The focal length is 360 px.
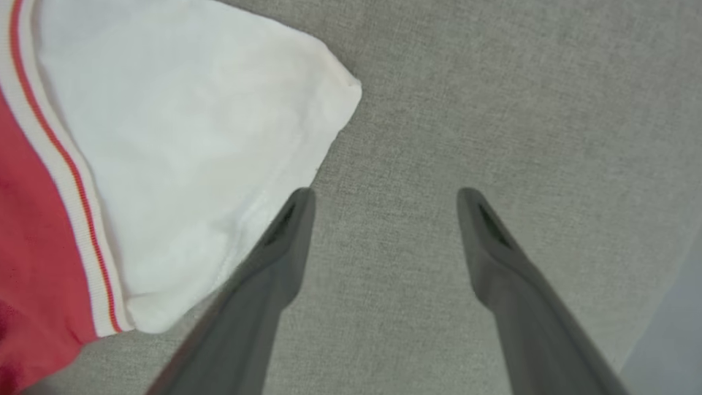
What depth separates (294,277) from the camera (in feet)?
0.291

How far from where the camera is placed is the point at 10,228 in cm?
15.5

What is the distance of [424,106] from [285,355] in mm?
152

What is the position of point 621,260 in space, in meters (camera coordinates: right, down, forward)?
(0.169, 0.040, 0.210)

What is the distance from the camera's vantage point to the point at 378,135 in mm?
165

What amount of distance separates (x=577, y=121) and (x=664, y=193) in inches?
3.33

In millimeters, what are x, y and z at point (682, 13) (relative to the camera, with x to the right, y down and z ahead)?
(178, -99, 167)

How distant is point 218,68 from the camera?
0.142 m

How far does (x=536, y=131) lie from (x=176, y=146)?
0.555ft

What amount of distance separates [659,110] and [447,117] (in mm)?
129

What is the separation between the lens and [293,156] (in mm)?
160

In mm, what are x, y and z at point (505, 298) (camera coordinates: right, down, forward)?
(33, 22, 75)

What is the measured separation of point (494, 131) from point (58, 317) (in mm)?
225

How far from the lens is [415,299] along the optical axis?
200 millimetres

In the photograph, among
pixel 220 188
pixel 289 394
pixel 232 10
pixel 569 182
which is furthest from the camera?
pixel 289 394

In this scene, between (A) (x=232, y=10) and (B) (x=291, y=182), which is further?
(B) (x=291, y=182)

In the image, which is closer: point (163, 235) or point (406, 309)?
point (163, 235)

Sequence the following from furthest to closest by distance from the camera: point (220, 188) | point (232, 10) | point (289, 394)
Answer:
point (289, 394), point (220, 188), point (232, 10)

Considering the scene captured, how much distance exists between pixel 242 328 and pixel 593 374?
0.062m

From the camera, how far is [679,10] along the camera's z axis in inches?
6.54

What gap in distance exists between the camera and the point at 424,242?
0.616 ft

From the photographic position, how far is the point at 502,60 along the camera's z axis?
161 millimetres

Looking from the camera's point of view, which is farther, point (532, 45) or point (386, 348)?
point (386, 348)
